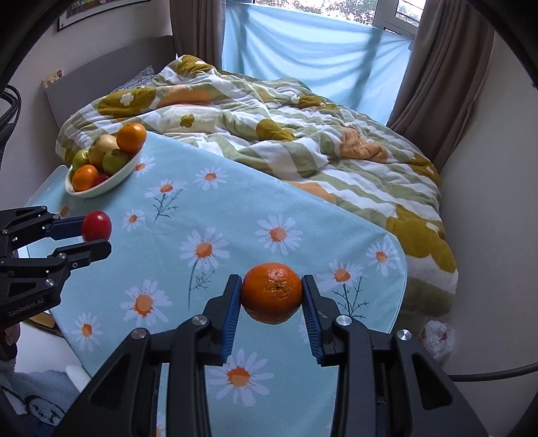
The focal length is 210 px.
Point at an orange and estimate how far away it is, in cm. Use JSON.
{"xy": [271, 290], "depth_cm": 10.2}
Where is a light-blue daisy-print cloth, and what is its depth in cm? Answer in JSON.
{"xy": [195, 217], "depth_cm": 27.1}
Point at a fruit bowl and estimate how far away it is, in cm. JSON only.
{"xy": [114, 179], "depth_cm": 26.3}
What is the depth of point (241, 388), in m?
0.163
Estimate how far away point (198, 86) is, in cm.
74.1
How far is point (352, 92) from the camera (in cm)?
107.5
